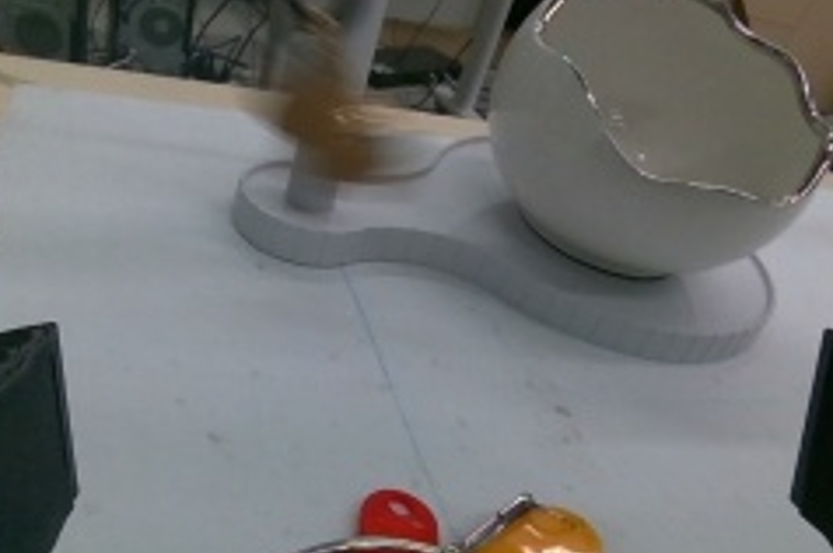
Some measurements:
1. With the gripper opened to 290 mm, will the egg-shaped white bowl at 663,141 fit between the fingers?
Yes
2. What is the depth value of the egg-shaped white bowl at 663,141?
36.3 cm
